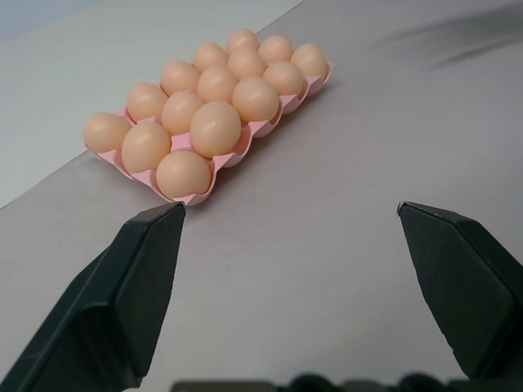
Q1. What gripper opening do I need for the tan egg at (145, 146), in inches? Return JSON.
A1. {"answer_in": 1.5}

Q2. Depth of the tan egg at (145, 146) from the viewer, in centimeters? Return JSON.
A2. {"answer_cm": 26.3}

